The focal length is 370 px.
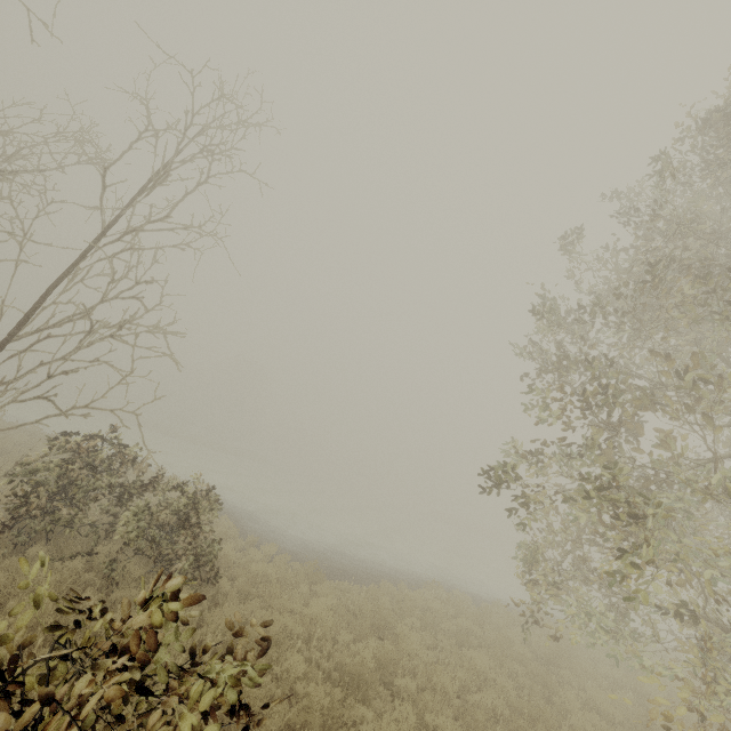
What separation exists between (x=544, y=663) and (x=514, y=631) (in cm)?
103

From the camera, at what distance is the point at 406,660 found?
7.81 metres

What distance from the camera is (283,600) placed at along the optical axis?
8188 mm

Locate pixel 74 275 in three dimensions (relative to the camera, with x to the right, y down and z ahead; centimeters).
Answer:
(-537, -165, 675)

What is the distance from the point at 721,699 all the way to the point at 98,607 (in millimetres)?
7381

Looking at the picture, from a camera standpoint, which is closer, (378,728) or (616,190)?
(378,728)

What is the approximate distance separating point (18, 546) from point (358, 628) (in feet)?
24.3

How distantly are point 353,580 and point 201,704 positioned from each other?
1299cm

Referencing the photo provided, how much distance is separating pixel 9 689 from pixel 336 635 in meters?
8.04

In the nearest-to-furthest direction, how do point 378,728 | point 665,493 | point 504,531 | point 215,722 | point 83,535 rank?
1. point 215,722
2. point 378,728
3. point 665,493
4. point 83,535
5. point 504,531

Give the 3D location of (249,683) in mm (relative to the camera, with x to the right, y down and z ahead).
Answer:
(-601, 1649, 1895)

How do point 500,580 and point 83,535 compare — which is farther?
point 500,580

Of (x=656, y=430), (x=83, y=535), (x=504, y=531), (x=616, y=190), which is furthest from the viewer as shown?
(x=504, y=531)

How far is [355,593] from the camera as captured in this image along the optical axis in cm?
1041

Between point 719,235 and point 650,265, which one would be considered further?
point 719,235

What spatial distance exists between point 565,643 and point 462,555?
19.8 meters

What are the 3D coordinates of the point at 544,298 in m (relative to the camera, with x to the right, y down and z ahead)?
(3.64, -1.36, 7.44)

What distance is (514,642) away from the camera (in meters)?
10.5

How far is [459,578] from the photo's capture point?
65.0ft

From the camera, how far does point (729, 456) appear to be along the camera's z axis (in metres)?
6.45
